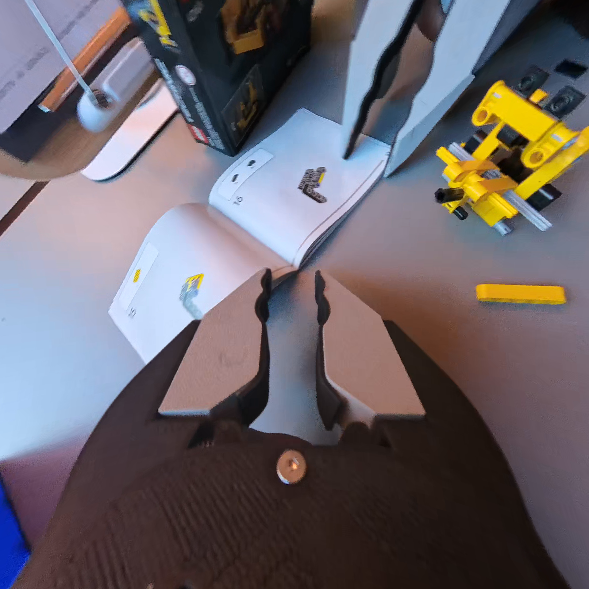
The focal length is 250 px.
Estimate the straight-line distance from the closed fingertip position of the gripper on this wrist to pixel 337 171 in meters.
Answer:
0.093

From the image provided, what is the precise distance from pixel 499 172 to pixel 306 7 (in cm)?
21.7

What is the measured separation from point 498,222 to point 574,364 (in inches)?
3.29

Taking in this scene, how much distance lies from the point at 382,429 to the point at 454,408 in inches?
0.80

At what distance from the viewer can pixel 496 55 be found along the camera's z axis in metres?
0.193

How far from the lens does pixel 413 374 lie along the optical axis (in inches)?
2.89

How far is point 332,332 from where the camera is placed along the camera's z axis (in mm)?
88

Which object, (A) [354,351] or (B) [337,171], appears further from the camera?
(B) [337,171]

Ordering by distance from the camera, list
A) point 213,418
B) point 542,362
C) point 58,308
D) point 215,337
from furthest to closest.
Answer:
point 58,308
point 542,362
point 215,337
point 213,418

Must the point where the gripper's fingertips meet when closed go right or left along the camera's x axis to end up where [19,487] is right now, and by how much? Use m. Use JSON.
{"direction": "left", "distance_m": 0.182}

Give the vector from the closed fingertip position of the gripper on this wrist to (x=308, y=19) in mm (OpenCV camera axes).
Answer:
(13, -230, 67)

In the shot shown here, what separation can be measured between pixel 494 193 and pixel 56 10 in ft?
0.900

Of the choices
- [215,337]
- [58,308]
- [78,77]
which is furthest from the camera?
[58,308]

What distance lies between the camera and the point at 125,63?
160 millimetres

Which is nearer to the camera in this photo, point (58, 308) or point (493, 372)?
point (493, 372)

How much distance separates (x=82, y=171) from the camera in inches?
10.01

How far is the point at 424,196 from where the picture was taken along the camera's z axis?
0.170 metres

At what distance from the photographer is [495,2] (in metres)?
0.120

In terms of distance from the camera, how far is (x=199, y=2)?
135mm

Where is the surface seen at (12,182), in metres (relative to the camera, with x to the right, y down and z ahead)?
(-0.321, -0.127, 0.282)

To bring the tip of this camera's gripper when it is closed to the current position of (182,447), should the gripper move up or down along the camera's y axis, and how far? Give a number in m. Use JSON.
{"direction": "down", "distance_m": 0.050}

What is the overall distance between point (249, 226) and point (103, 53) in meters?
0.143

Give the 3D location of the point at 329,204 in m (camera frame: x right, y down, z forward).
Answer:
(0.026, -0.065, 0.180)

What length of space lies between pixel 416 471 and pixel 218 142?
0.800 feet

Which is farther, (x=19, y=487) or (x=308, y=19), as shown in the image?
(x=308, y=19)

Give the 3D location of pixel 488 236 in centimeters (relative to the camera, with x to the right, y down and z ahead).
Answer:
(11.9, -3.5, 15.2)

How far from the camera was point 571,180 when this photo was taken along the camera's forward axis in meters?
0.152
